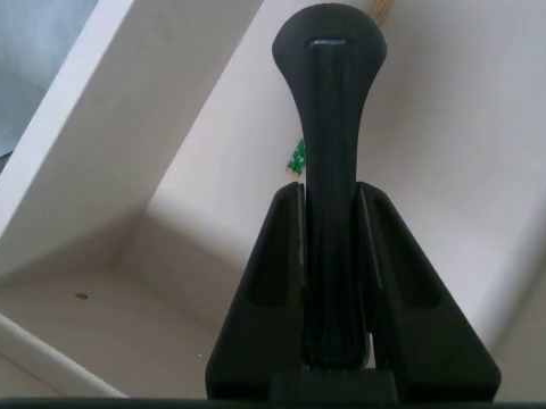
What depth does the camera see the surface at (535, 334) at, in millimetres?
approx. 268 millimetres

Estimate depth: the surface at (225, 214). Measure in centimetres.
approx. 34.7 centimetres

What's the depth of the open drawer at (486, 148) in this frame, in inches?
approx. 12.6 inches

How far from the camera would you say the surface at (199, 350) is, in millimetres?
approx. 298 millimetres

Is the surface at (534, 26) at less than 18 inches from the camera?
yes

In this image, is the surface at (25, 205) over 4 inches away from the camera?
yes

